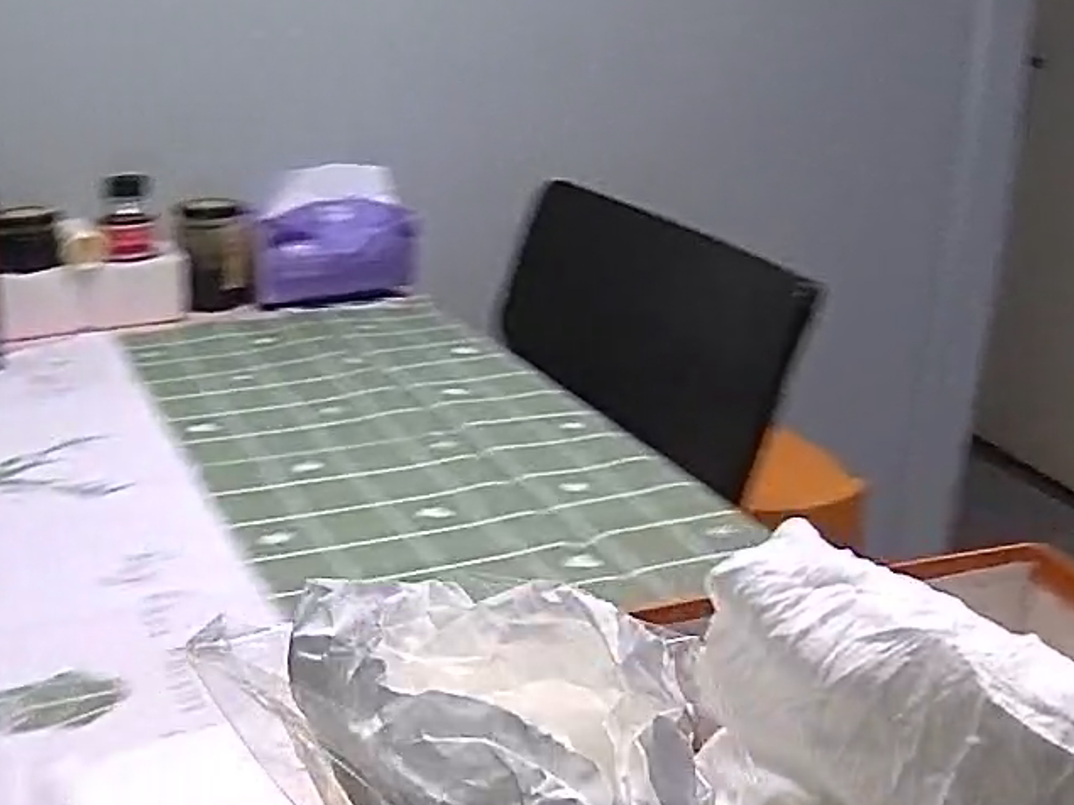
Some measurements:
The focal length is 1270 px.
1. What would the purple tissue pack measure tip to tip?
6.0 in
